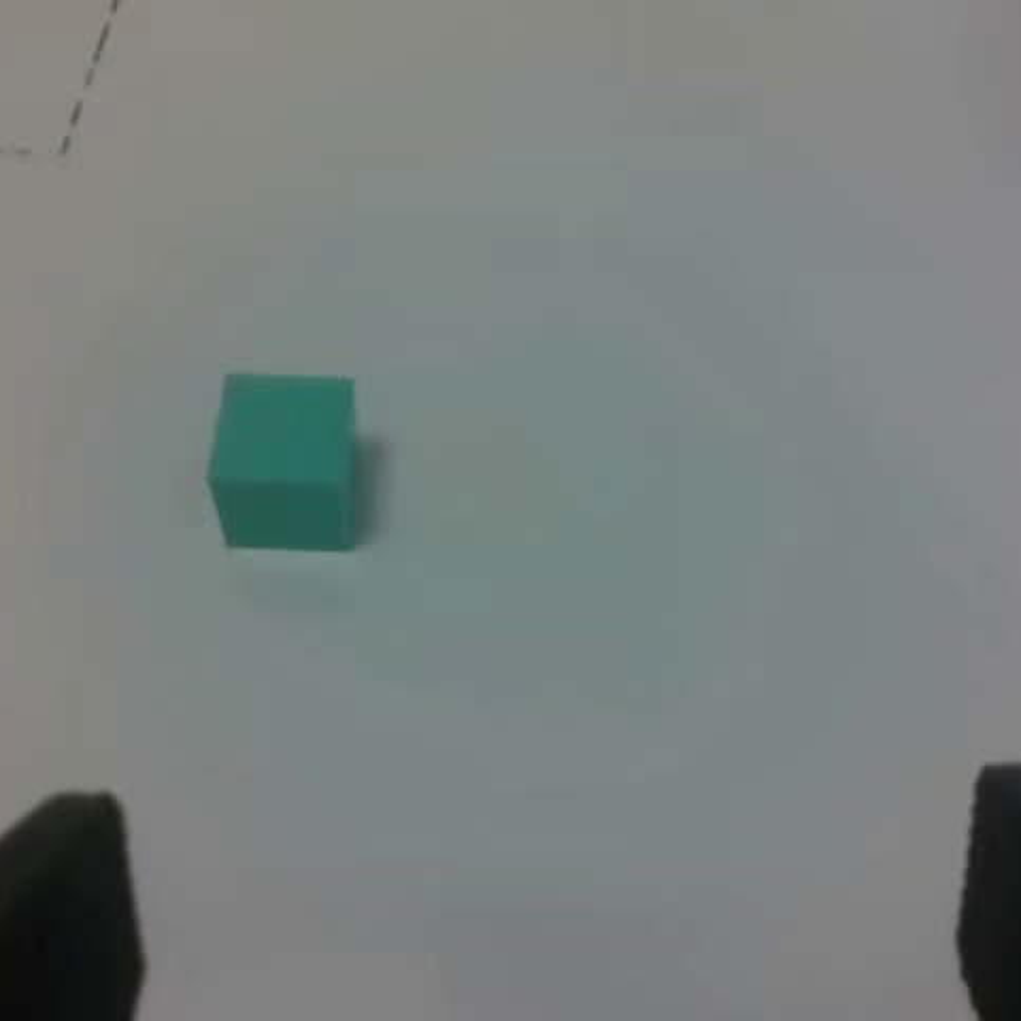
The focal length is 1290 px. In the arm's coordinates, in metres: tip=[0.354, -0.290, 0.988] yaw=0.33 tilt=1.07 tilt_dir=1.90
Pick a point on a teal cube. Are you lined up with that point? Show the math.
Teal cube: pixel (281, 473)
Spot straight below the gripper: below the image
Error right in the image ≈ -0.056 m
Error up in the image ≈ 0.192 m
Image right, in the arm's axes = (cos(yaw), sin(yaw)) = (cos(0.33), sin(0.33)) = (0.946, 0.324)
Image up, in the arm's axes = (-sin(yaw), cos(yaw)) = (-0.324, 0.946)
Move = error right · image right + error up · image up = -0.056 · (0.946, 0.324) + 0.192 · (-0.324, 0.946) = (-0.115, 0.163) m
New position = tip + move = (0.354, -0.290) + (-0.115, 0.163) = (0.239, -0.127) m
Distance to move = √((-0.115)² + 0.163²) = 0.199 m
Lined up (within 0.02 m)? 0.199 ≥ 0.02, so no
